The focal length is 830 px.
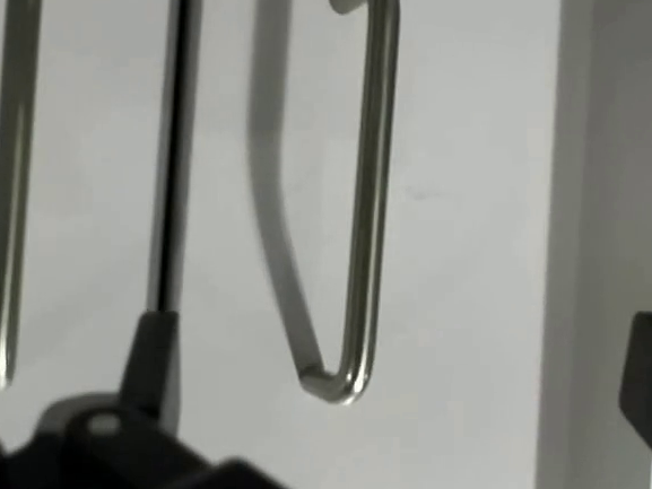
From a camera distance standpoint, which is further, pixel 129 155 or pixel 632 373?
pixel 129 155

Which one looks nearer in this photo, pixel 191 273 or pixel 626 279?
pixel 191 273

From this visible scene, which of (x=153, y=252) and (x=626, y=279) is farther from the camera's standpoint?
(x=626, y=279)

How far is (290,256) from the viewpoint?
9.36 inches

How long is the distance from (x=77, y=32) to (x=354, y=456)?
0.14 metres

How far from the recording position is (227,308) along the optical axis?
9.04 inches

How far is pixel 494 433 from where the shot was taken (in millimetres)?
263

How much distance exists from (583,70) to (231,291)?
138mm

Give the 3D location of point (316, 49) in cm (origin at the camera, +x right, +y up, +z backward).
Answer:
(-0.3, 5.7, -24.2)

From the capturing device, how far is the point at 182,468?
0.10 meters

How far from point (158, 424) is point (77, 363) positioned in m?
0.10

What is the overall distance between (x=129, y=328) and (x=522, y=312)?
12.3 cm

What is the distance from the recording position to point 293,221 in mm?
238

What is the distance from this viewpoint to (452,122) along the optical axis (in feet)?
0.85

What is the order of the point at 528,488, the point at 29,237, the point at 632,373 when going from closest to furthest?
1. the point at 632,373
2. the point at 29,237
3. the point at 528,488

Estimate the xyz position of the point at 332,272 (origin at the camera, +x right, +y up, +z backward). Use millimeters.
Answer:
(2, -8, -243)

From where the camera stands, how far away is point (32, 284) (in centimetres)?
21.1

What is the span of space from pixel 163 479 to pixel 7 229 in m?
0.12

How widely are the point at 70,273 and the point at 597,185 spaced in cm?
17.1

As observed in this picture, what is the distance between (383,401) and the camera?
0.816 feet

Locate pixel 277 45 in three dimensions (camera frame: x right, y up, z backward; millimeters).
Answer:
(-14, 57, -237)

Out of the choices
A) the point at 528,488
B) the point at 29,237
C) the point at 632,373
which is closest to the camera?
the point at 632,373

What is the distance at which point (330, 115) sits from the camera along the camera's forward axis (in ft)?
0.80
